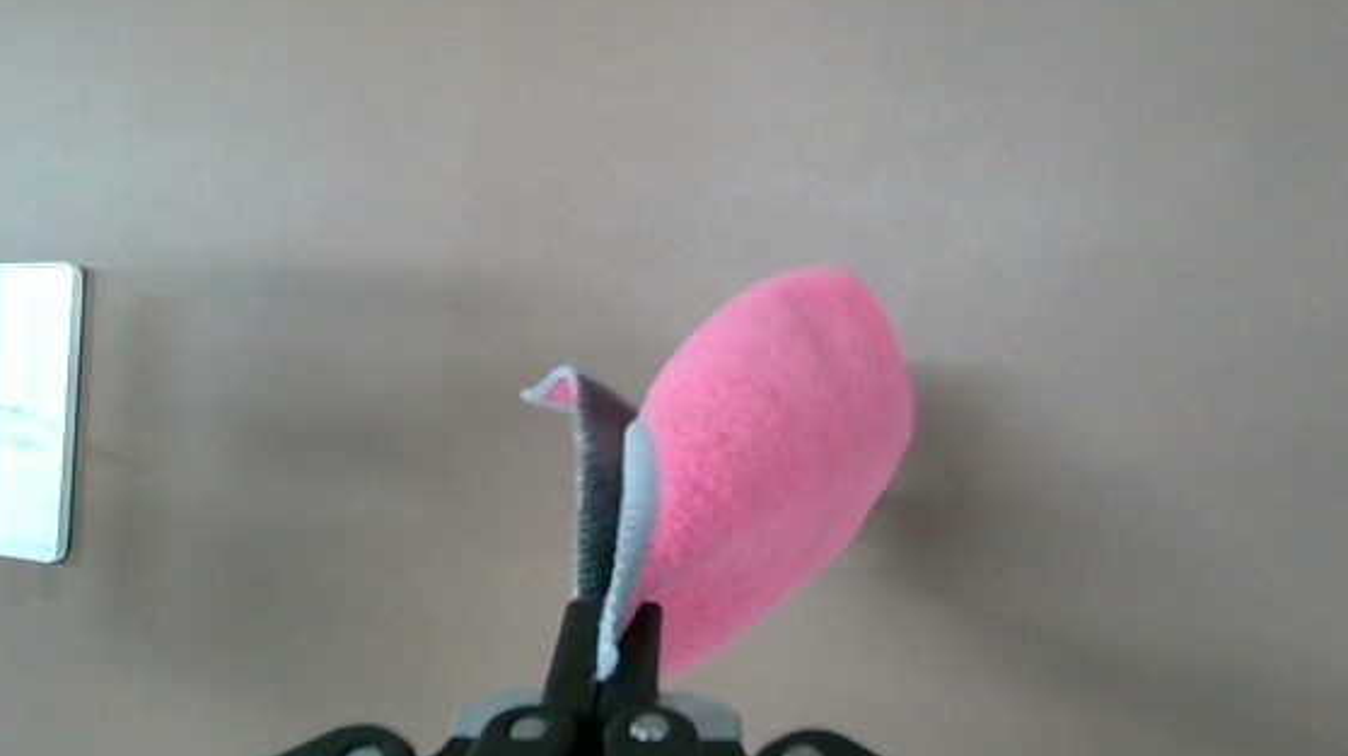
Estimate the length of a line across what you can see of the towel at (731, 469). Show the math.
Physical span ≈ 5.8 cm
Edges: (679, 349), (786, 595)
Apparent span = √((786 - 679)² + (595 - 349)²) = 268 px
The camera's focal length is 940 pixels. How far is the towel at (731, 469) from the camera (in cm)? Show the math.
Depth = focal length · physical span / apparent span = 940 · 5.8 / 268 = 20.3 cm
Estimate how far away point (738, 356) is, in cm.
20.5
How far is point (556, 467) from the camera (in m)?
0.589
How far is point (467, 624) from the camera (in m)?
0.607
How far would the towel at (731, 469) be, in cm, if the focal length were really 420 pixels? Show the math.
Depth = focal length · physical span / apparent span = 420 · 5.8 / 268 = 9.1 cm
